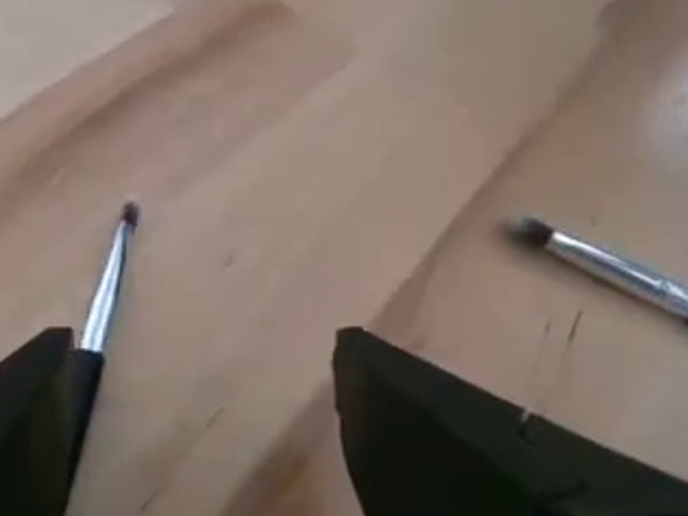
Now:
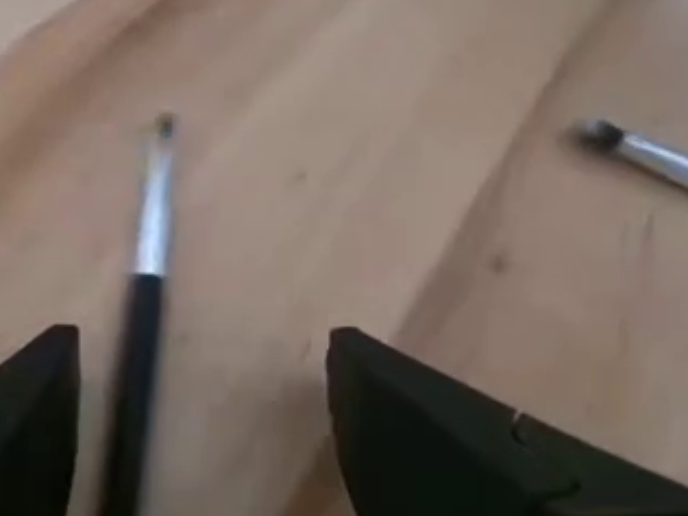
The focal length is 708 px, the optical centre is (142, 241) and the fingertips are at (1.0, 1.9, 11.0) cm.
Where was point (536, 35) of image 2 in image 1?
[480, 135]
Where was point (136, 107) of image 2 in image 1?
[88, 191]
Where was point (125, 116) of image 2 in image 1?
[77, 199]
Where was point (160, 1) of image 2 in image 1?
[119, 96]
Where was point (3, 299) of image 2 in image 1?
out of view
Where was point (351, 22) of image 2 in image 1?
[300, 119]
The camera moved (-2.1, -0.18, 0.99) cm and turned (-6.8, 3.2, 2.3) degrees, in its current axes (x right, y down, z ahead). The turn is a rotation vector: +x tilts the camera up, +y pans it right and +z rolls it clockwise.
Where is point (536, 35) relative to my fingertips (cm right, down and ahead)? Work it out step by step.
In image 1: (480, 135)
Lens distortion: small
Without the rotation = (480, 135) rotated by (6.8, -3.2, -2.3) degrees = (435, 38)
Disparity in x = 435 - 536 = -101 px
Pixels from centre = 435 - 142 = 293 px
Depth = (focal length * move right - pixels from centre * move ahead) / disparity = (708 * (-2.1) - 293 * 0.99) / (-101) = (-1486.8 - 290.07) / (-101) = -1776.87 / (-101) = 17.6 cm
Right of the camera = (x - centre x) * depth / focal length = (536 - 142) * 17.6 / 708 = 9.8 cm
Down from the camera = (y - centre y) * depth / focal length = (35 - 241) * 17.6 / 708 = -5.1 cm
Offset = (right, down, depth) - fingertips = (9.8, -5.1, 17.6) - (1.0, 1.9, 11.0) = (8.8, -7.0, 6.6) cm
Would closing now pinch that exact spot? no
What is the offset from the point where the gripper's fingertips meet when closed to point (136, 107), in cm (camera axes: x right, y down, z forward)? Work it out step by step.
In image 1: (88, 191)
Lens distortion: small
Without the rotation = (88, 191) rotated by (6.8, -3.2, -2.3) degrees = (43, 108)
Disparity in x = 43 - 136 = -93 px
Pixels from centre = 43 - 142 = -99 px
Depth = (focal length * move right - pixels from centre * move ahead) / disparity = (708 * (-2.1) - (-99) * 0.99) / (-93) = (-1486.8 - (-98.01)) / (-93) = -1388.79 / (-93) = 14.9 cm
Right of the camera = (x - centre x) * depth / focal length = (136 - 142) * 14.9 / 708 = -0.1 cm
Down from the camera = (y - centre y) * depth / focal length = (107 - 241) * 14.9 / 708 = -2.8 cm
Offset = (right, down, depth) - fingertips = (-0.1, -2.8, 14.9) - (1.0, 1.9, 11.0) = (-1.1, -4.7, 3.9) cm
Would closing now pinch that exact spot? no
